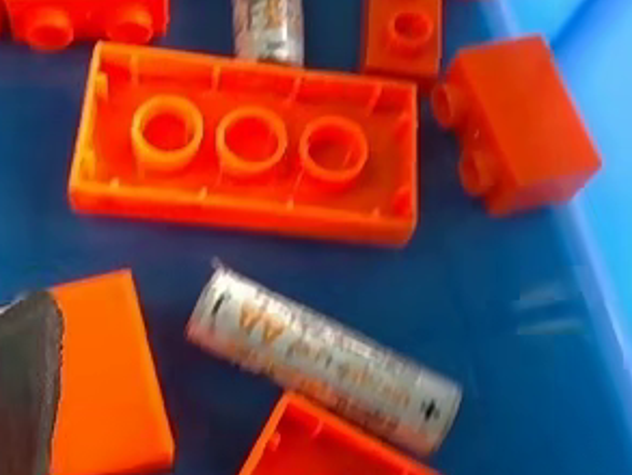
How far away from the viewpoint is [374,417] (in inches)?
5.49

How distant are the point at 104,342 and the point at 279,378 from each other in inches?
1.16

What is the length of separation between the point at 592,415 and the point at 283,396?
0.056m

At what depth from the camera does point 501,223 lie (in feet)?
0.550

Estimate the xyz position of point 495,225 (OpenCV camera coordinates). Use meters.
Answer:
(0.035, -0.002, 0.167)

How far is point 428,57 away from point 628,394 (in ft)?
0.240

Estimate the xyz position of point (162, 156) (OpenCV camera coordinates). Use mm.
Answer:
(-26, -14, 146)

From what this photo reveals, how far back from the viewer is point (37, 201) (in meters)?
0.152

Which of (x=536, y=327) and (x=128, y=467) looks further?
(x=536, y=327)

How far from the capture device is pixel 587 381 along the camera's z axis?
0.519ft

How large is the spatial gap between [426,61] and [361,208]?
0.034m

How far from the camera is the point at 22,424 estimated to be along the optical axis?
8.2 centimetres

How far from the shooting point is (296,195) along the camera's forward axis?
152mm

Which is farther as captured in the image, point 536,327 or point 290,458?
point 536,327

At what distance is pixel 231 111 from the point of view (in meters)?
0.156

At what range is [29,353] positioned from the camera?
3.34 inches

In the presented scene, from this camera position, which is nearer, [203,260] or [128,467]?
[128,467]

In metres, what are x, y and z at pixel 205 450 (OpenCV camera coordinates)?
(-0.018, 0.036, 0.142)

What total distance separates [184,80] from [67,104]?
0.023 meters

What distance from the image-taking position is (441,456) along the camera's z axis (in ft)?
0.494

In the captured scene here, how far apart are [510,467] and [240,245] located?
0.062 m
